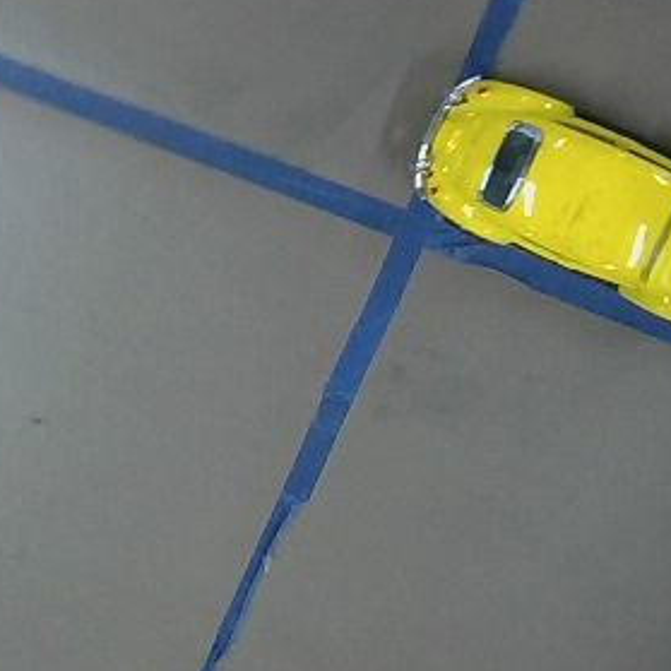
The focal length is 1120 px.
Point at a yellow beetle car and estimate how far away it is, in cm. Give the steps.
Location: (525, 174)
Opposite edges: (567, 265), (624, 135)
Span in pixels = √((624 − 567)² + (265 − 135)²) = 142 px
Actual span ≈ 4.1 cm
Distance from the camera = focal length × actual span ÷ span in pixels = 1120 × 4.1 ÷ 142 = 32.3 cm
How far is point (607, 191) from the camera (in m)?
0.323
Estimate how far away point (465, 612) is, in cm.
39.7
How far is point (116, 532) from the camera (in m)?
0.397
